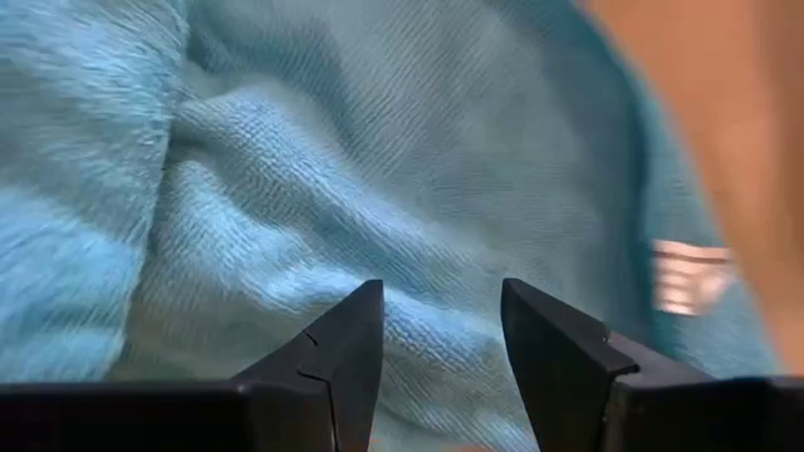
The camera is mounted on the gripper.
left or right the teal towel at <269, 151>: left
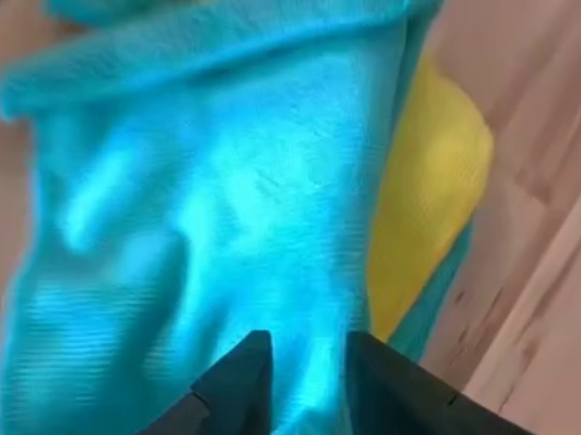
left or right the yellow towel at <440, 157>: right
